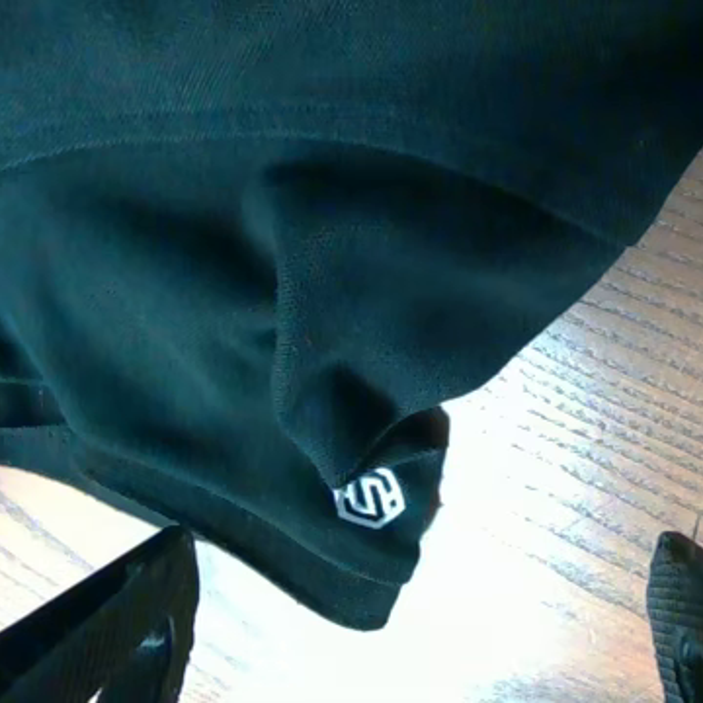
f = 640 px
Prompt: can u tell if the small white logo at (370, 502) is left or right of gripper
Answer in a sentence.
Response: In this image, the small white logo at (370, 502) sits on the gripper's left.

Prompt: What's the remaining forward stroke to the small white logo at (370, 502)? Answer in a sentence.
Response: The forward offset of the small white logo at (370, 502) from the gripper's fingertips along the tool axis is 5.8cm.

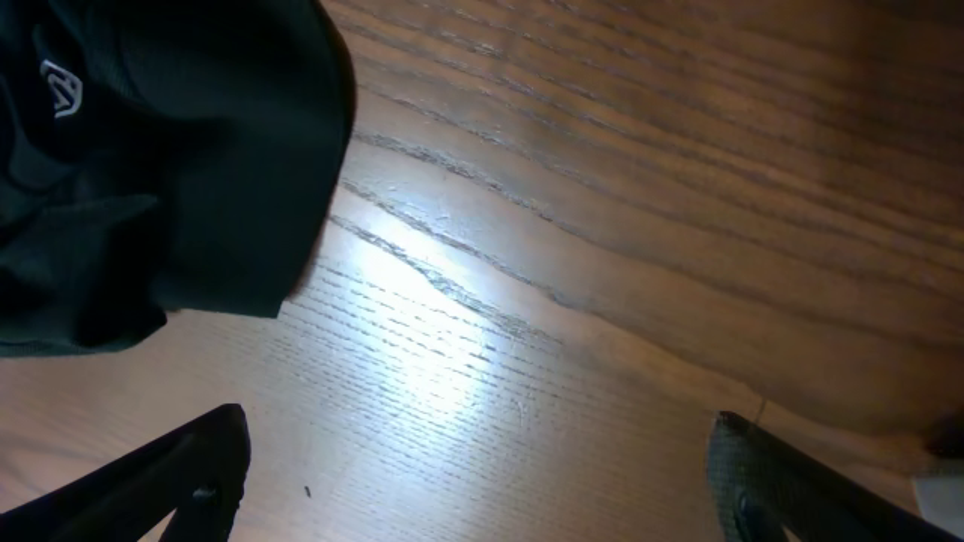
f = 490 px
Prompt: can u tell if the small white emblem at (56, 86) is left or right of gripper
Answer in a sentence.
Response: In this image, the small white emblem at (56, 86) sits on the gripper's left.

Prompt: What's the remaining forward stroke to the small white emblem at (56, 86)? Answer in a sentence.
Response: The forward offset of the small white emblem at (56, 86) from the gripper's fingertips along the tool axis is 8.0cm.

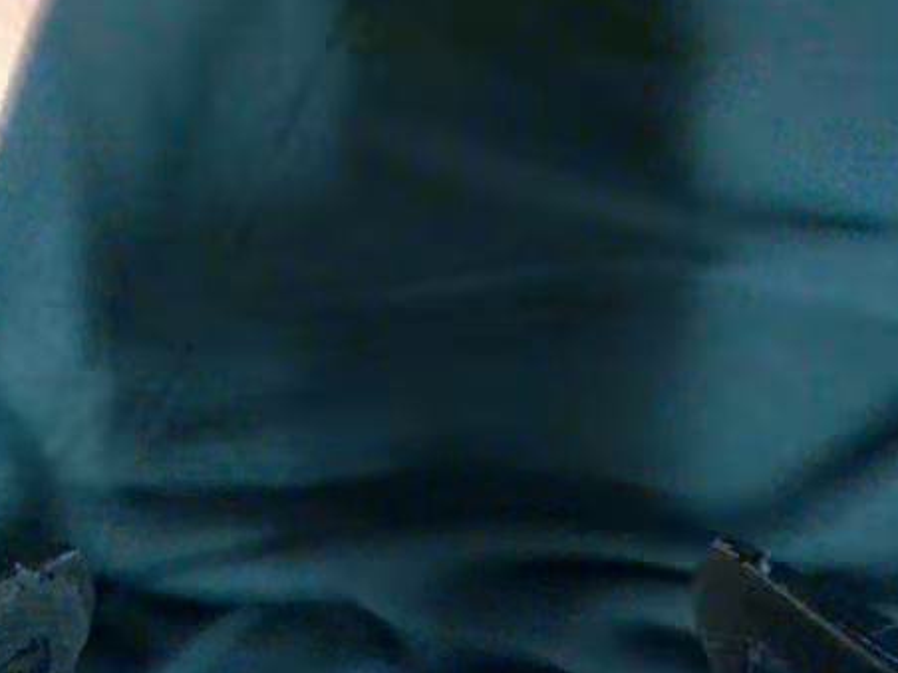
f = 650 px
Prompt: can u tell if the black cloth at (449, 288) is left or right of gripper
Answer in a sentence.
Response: In this image, the black cloth at (449, 288) sits on the gripper's right.

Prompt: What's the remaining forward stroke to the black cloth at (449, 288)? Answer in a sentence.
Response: The forward offset of the black cloth at (449, 288) from the gripper's fingertips along the tool axis is 9.4cm.

